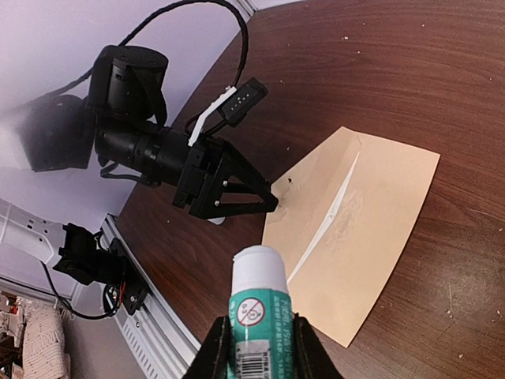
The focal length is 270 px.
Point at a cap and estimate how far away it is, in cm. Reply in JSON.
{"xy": [258, 264], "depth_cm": 9.5}
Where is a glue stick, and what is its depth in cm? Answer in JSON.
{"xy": [260, 300], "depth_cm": 8.3}
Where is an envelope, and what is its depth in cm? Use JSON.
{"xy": [339, 228], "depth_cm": 27.3}
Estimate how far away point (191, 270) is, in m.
0.373
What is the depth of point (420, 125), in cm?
26.5
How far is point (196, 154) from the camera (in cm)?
23.9
